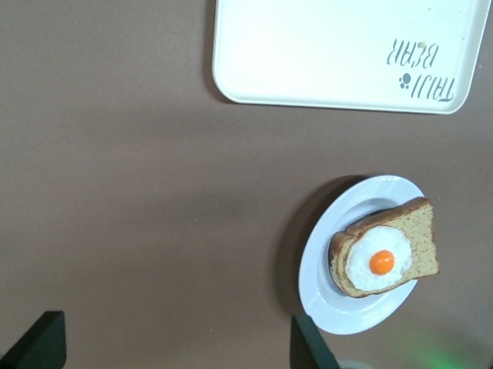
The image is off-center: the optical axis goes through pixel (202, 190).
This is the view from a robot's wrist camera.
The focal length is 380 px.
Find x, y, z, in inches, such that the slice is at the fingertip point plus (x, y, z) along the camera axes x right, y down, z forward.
10.8, -1.1, 12.5
